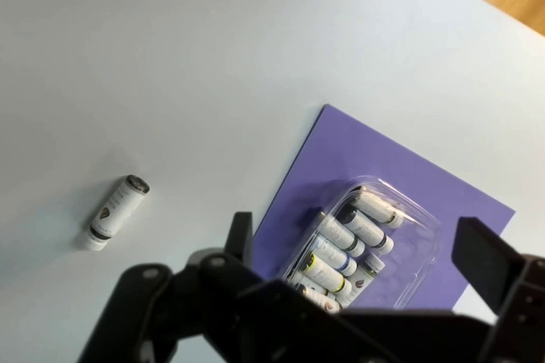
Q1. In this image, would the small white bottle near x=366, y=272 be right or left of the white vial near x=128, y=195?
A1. right

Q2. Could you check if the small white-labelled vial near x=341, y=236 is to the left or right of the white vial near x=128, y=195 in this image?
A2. right

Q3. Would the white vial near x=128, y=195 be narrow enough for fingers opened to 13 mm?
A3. no

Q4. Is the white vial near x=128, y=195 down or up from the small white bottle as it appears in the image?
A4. up

